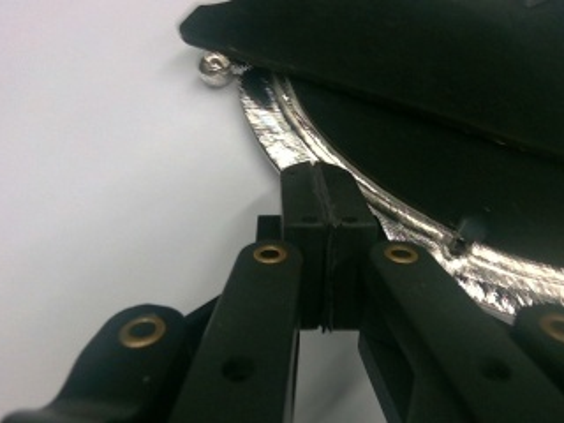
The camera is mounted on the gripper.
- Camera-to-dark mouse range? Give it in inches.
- Not in this picture.
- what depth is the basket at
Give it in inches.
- Basket not found.
